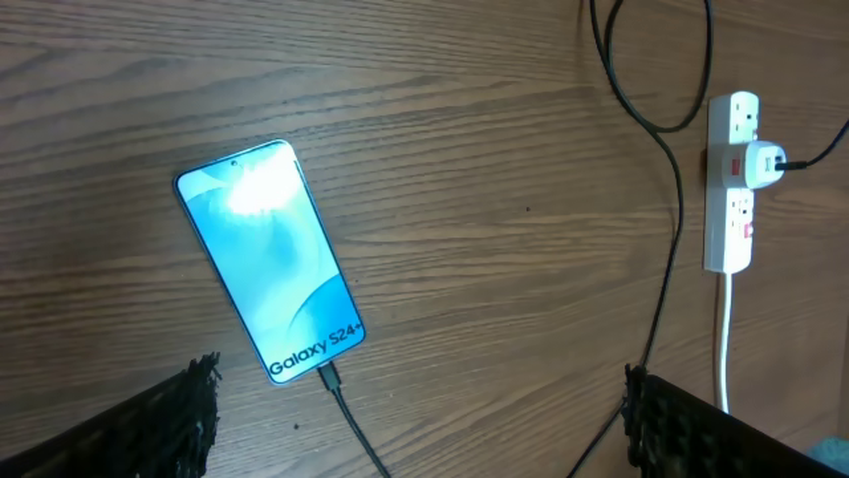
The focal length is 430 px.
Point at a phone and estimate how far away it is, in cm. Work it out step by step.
Position in the image: (246, 198)
Edge pixels: (228, 157), (329, 360)
Apparent size = √((329 − 228)² + (360 − 157)²) = 227 px
True size ≈ 15.6 cm
Depth = focal length × true size ÷ apparent size = 430 × 15.6 ÷ 227 = 29.6 cm
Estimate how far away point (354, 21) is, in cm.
30.6
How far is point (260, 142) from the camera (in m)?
0.287
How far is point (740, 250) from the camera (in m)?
0.506
